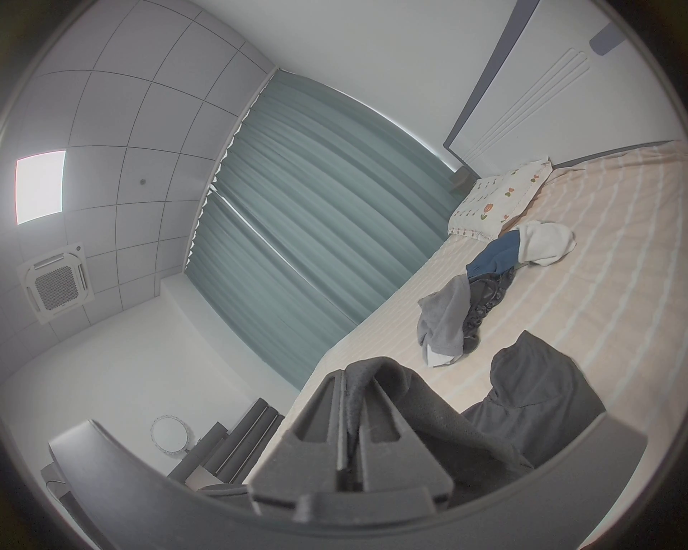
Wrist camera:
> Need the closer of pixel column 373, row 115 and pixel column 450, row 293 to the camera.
pixel column 450, row 293
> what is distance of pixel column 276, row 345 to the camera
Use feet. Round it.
8 ft
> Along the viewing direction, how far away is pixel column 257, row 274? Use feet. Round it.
7 ft
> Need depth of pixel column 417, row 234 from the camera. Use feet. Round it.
5 ft
